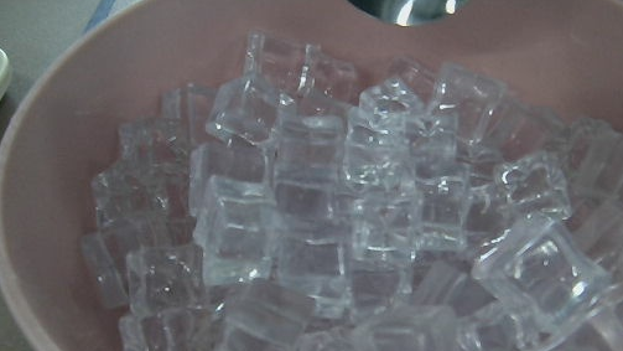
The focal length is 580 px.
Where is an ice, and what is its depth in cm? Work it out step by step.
Location: (535, 271)
Endpoints: (509, 307), (574, 244)
Size in pixels = sqrt((574 - 509)^2 + (307 - 244)^2) = 91 px
Actual size: about 2.5 cm
Distance from the camera = focal length * actual size / size in pixels = 580 * 2.5 / 91 = 15.9 cm
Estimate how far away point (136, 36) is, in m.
0.204
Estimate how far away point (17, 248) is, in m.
0.143
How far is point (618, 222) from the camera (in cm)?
17.0
